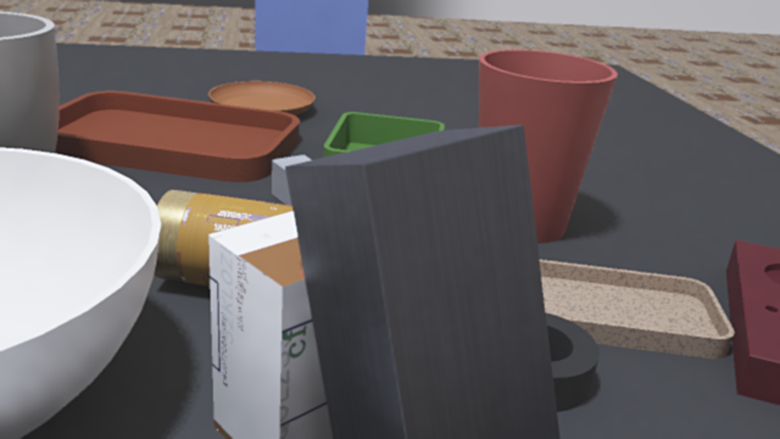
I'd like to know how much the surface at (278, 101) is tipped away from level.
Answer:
2°.
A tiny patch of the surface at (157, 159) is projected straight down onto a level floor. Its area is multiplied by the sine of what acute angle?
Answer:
0°.
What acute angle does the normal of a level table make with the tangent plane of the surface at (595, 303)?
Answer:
90°.
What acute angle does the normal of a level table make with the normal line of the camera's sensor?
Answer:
65°.
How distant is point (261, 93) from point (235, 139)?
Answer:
5.3 inches.
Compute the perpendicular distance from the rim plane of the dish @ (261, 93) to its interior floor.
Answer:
0.4 inches.
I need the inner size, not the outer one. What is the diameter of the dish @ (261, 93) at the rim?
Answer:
3.8 inches.
